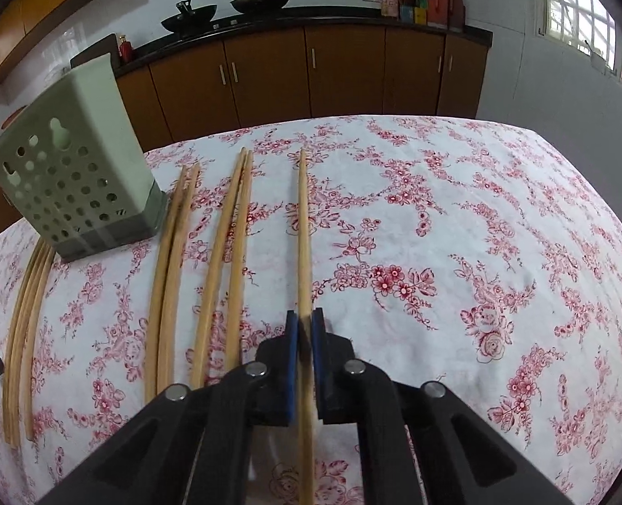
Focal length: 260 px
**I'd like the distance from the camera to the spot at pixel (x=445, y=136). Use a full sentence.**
The range from the camera to the spot at pixel (x=445, y=136) is 267 millimeters.

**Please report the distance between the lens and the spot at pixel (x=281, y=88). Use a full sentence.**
The spot at pixel (x=281, y=88) appears at a camera distance of 1096 millimeters.

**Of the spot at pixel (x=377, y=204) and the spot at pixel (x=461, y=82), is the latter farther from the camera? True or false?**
true

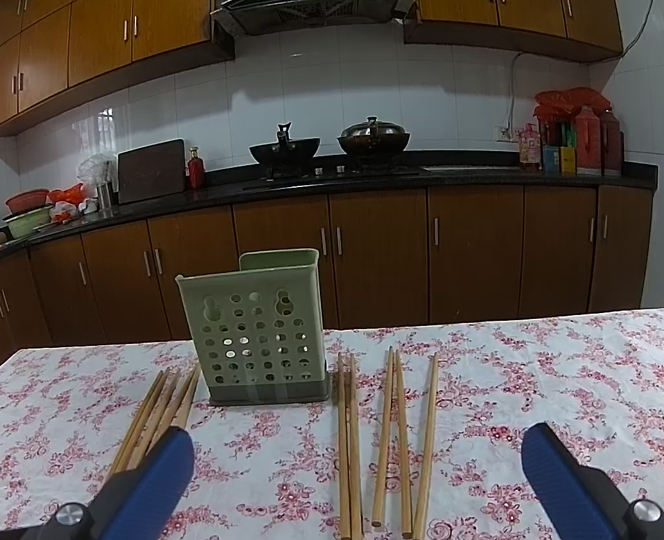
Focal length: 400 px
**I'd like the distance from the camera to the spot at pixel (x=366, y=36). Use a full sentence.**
The range from the camera to the spot at pixel (x=366, y=36) is 1833 millimeters.

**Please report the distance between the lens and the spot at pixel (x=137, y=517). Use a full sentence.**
The spot at pixel (x=137, y=517) appears at a camera distance of 70 millimeters.

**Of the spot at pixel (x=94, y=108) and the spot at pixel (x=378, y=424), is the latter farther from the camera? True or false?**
false

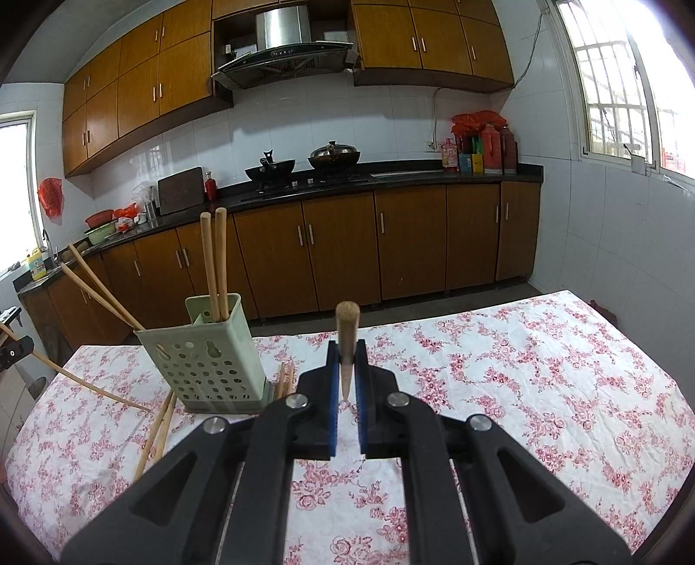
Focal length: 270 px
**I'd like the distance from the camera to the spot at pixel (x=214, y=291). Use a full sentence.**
The range from the camera to the spot at pixel (x=214, y=291) is 208 millimeters.

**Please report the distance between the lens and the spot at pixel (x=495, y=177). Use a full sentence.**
The spot at pixel (x=495, y=177) appears at a camera distance of 1348 millimeters.

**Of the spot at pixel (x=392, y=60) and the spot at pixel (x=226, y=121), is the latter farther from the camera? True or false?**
true

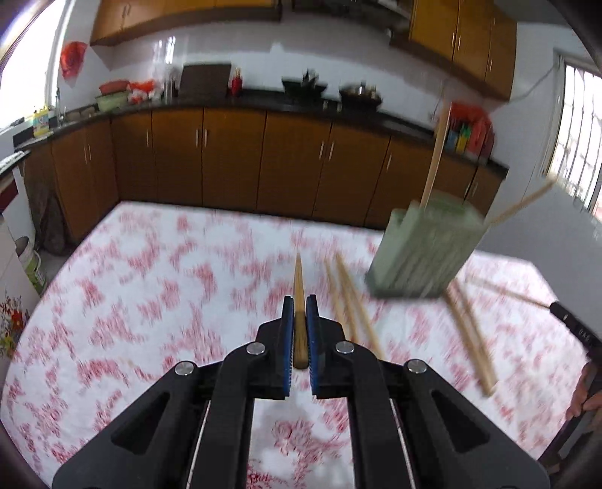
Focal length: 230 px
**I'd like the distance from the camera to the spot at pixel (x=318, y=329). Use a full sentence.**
The range from the camera to the spot at pixel (x=318, y=329) is 93 millimeters.

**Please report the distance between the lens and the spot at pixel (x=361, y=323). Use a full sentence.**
The spot at pixel (x=361, y=323) appears at a camera distance of 267 millimeters.

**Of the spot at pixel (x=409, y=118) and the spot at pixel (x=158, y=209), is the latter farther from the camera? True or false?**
false

